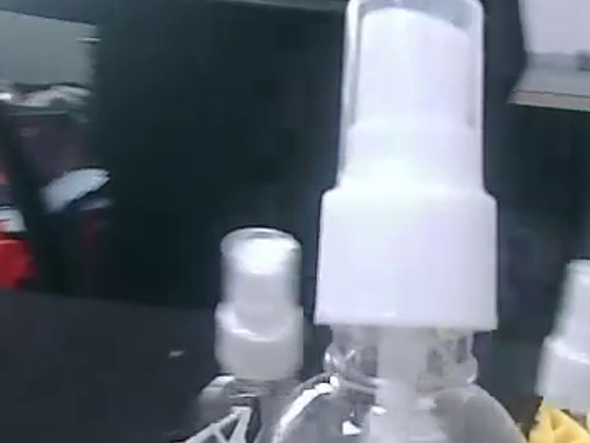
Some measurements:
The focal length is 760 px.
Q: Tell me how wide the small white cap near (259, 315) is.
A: Approximately 2.3 centimetres.
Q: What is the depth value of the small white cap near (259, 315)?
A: Approximately 22.7 centimetres.
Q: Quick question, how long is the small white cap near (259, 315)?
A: Approximately 4.7 centimetres.
